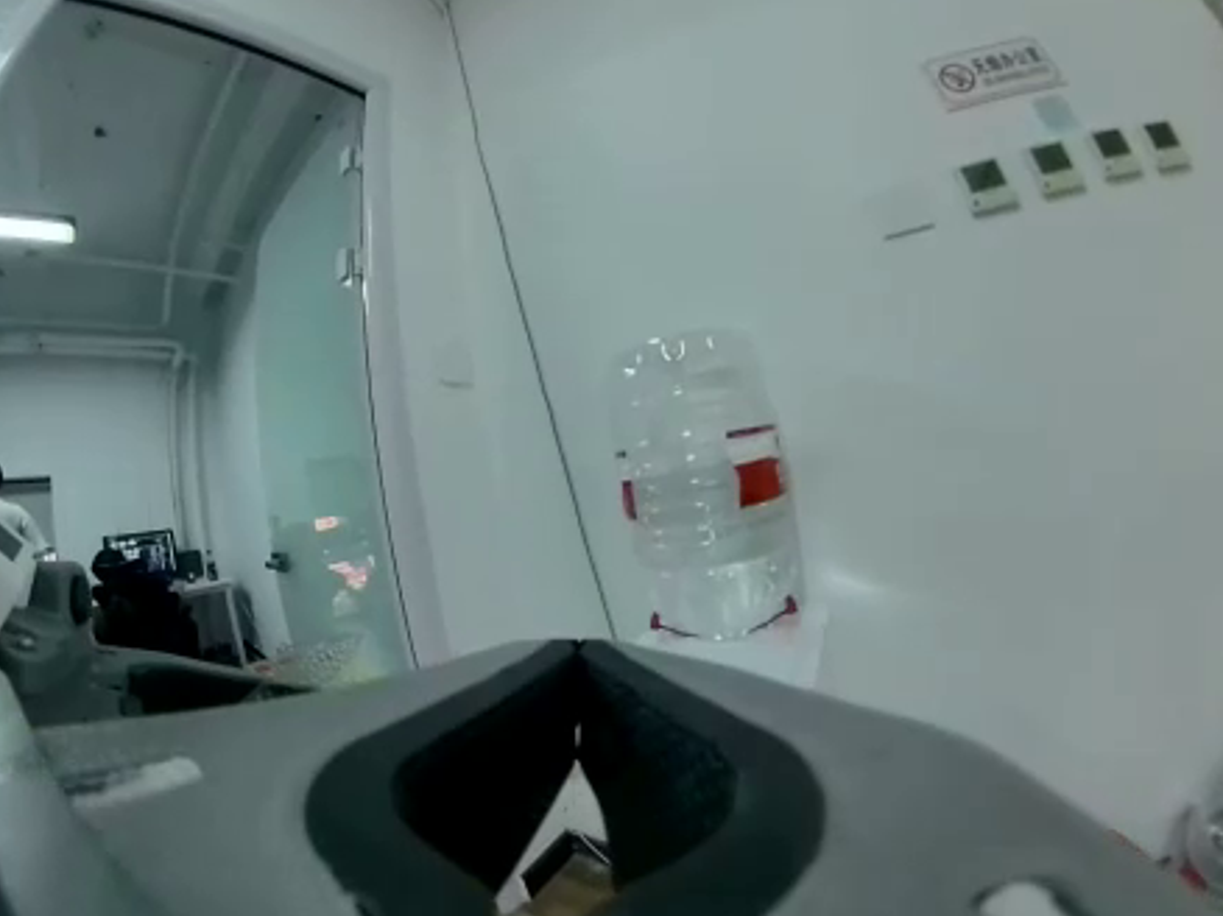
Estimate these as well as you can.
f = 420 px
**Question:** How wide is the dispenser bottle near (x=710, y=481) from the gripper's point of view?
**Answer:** Probably around 24.2 cm.

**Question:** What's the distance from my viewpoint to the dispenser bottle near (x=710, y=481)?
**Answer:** The dispenser bottle near (x=710, y=481) sits about 53.7 cm away.

